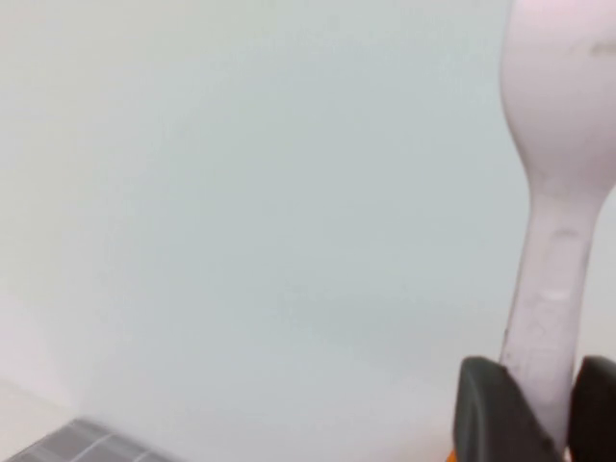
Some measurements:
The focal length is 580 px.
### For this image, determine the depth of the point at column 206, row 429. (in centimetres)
Seen from the camera, the point at column 206, row 429 lies at a depth of 47.4 cm.

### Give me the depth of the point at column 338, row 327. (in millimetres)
The camera sees the point at column 338, row 327 at a depth of 383 mm.

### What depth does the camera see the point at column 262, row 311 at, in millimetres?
The point at column 262, row 311 appears at a camera distance of 414 mm.

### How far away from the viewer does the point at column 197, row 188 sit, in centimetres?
In camera coordinates, the point at column 197, row 188 has a depth of 41.6 cm.

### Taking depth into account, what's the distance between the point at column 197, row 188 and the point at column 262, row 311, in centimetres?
The distance separating the point at column 197, row 188 and the point at column 262, row 311 is roughly 9.9 cm.

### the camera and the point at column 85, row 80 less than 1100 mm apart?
yes

